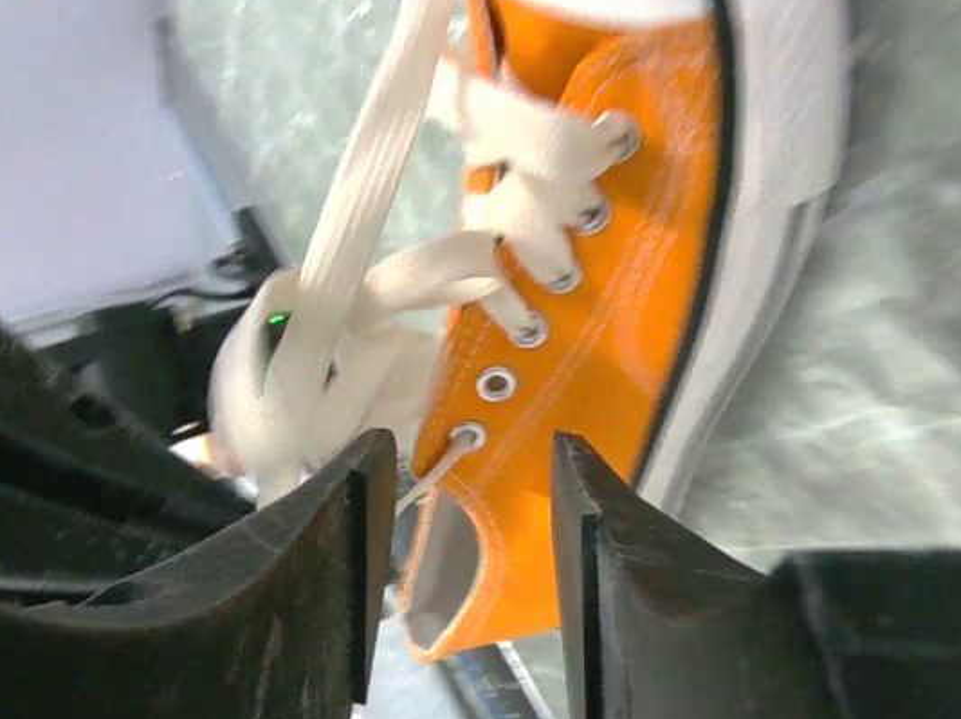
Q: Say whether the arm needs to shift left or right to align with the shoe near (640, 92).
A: Right.
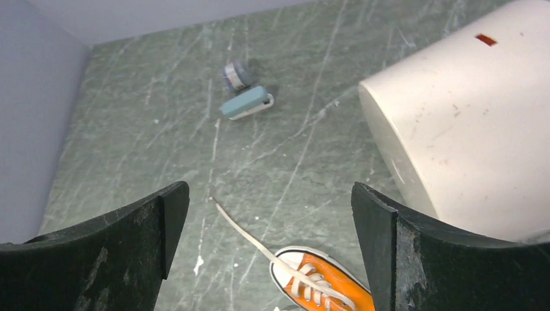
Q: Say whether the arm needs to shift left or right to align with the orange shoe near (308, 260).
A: Right.
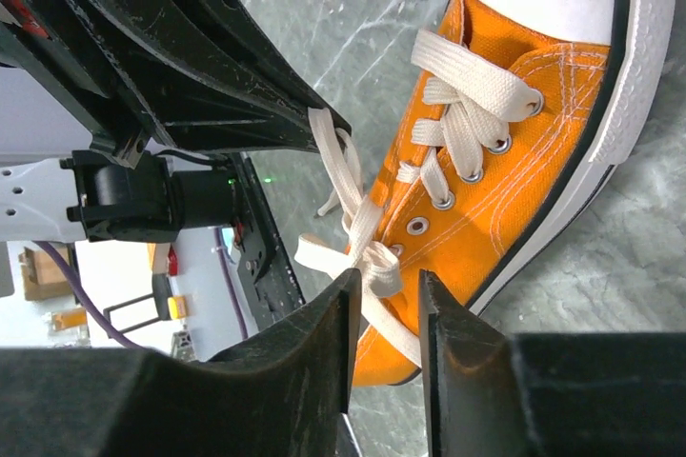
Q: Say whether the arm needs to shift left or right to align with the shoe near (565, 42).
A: Right.
